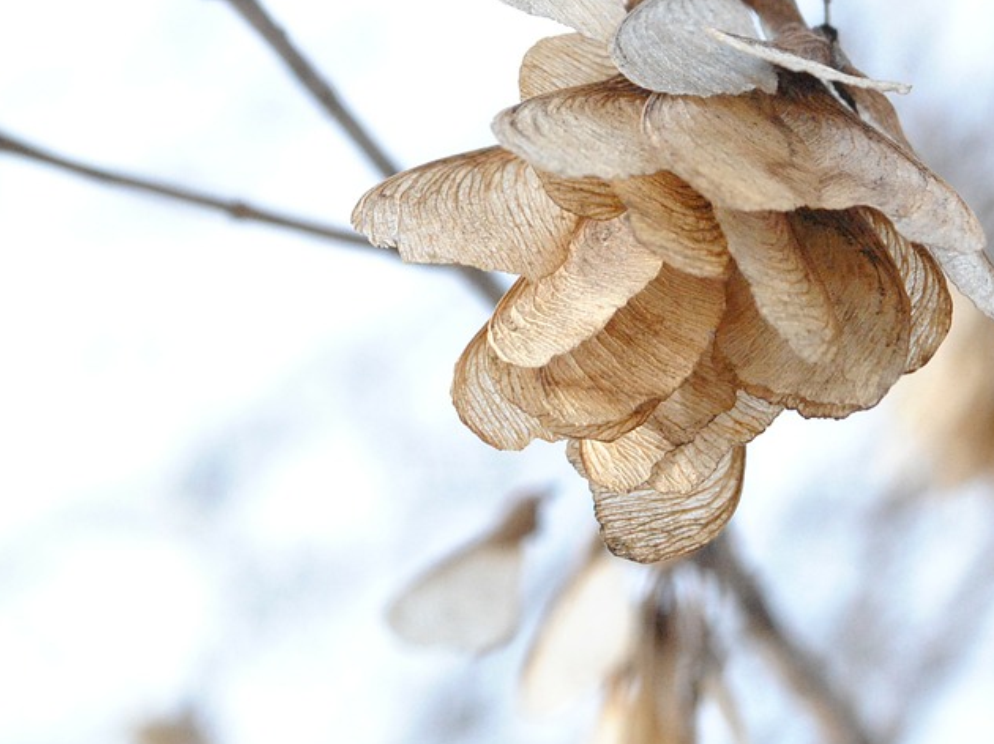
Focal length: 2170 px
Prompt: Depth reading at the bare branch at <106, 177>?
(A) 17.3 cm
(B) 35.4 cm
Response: A

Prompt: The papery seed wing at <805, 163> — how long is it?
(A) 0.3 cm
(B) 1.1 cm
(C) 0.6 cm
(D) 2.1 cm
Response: D

